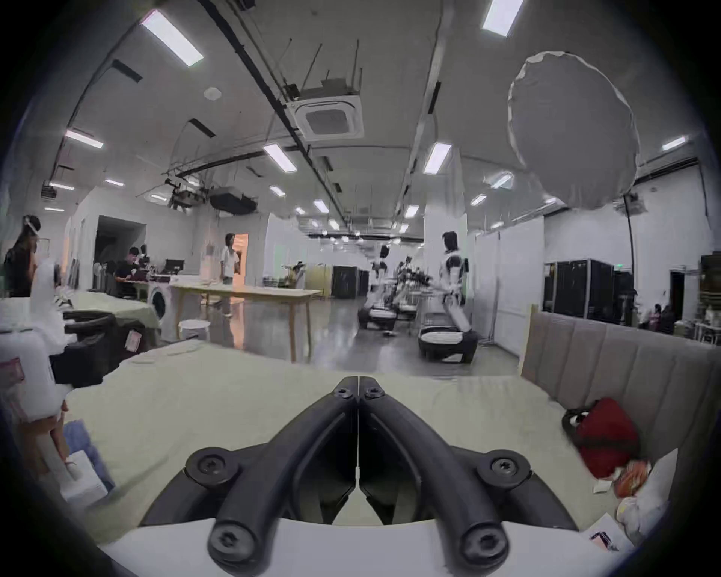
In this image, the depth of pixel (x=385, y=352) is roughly 2.62 m.
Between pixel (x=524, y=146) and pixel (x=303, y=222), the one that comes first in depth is pixel (x=524, y=146).
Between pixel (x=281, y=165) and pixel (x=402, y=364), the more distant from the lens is pixel (x=281, y=165).
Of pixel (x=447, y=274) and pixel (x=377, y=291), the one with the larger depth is pixel (x=377, y=291).
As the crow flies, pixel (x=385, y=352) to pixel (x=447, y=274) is 1.23 m.
